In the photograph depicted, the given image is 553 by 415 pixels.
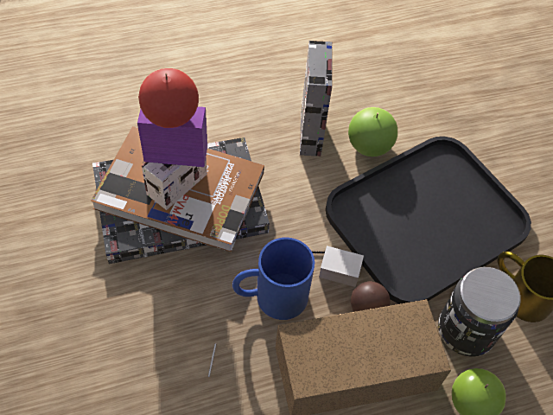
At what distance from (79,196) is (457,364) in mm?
634

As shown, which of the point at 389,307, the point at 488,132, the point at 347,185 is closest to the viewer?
the point at 389,307

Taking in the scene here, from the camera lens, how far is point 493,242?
3.818 ft

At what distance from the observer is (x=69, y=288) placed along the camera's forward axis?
1090mm

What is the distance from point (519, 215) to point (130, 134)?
640mm

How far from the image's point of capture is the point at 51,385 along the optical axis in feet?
3.32

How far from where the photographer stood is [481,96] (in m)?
1.33

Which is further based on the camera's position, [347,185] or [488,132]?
[488,132]

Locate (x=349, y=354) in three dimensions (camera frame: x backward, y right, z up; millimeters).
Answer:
(-969, 96, -192)

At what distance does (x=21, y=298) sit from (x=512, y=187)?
0.80m

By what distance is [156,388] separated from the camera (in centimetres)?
101.5

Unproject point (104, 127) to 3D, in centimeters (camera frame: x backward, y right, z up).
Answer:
(-125.4, -29.2, 13.6)

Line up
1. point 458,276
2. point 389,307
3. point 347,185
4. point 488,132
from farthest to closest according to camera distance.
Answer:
1. point 488,132
2. point 347,185
3. point 458,276
4. point 389,307

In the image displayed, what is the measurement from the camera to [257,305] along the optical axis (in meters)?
1.09

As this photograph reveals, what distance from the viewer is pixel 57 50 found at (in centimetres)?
134.4

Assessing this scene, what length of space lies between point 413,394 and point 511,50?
28.26 inches

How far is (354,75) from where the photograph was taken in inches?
52.96

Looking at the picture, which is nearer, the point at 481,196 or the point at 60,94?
the point at 481,196

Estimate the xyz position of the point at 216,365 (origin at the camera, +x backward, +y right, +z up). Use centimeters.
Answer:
(-103.7, -8.4, -22.2)

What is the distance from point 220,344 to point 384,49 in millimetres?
656

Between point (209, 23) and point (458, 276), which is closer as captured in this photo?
point (458, 276)

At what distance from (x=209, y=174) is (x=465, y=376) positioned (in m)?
0.48

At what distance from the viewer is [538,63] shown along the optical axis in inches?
54.47
